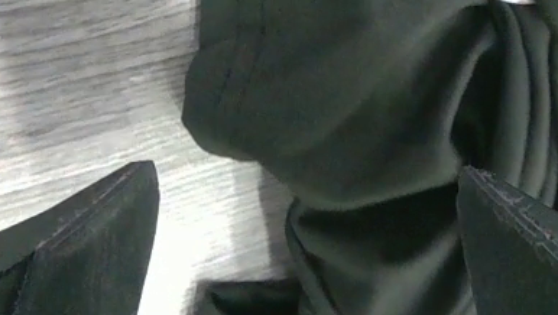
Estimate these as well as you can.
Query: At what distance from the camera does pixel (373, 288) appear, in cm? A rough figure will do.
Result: 16
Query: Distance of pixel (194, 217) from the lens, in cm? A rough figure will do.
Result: 19
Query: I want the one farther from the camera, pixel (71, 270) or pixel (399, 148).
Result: pixel (399, 148)
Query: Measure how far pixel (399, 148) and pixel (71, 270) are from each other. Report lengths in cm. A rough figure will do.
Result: 9
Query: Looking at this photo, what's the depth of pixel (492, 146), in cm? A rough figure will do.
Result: 16
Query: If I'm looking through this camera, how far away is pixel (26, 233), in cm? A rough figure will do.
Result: 10
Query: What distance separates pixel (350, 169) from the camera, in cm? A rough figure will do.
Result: 16
